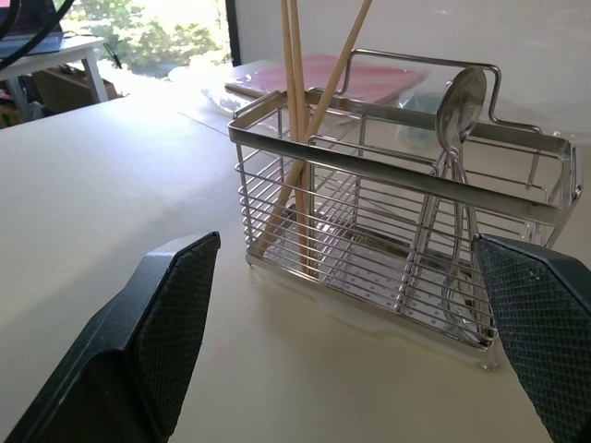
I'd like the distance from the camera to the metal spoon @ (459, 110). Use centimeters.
21.2

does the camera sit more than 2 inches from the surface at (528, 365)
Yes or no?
Yes

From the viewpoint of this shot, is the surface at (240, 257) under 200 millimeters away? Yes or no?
No

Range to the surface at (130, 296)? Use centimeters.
6.6

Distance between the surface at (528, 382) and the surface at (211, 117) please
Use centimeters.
63.1

